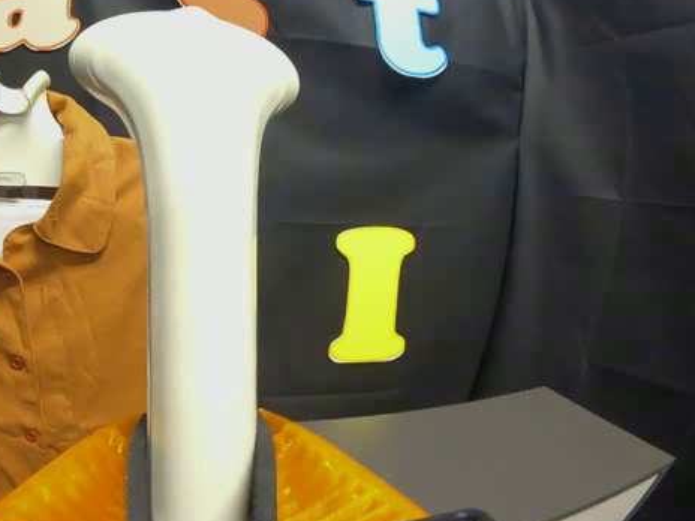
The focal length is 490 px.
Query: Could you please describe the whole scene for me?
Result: A long white object with a flared top stands upright in the foreground between orange gripper fingers. Behind it, colourful letter cutouts are on a black cloth backdrop, with a brown buttoned shirt hanging on the left. A grey flat-topped surface is at the lower right.
Query: How far into the scene is the white garment steamer at pixel (199, 276), counting from the camera?
Result: roughly 116 millimeters
Query: What's the distance to the grey table at pixel (511, 461) from the camera position?
Result: roughly 506 millimeters
Query: In the actual world, the white garment steamer at pixel (199, 276) is how far from the grey table at pixel (511, 461)?
Result: roughly 529 millimeters
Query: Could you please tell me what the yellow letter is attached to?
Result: The black cloth backdrop
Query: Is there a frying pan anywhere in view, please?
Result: No, there is no frying pan in view.
